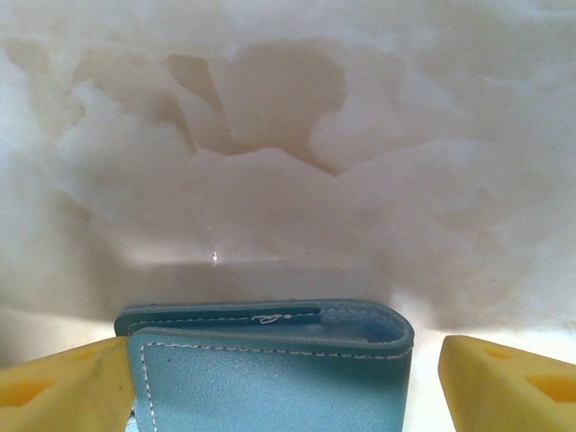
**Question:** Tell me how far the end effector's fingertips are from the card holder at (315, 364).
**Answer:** ~1.2 cm

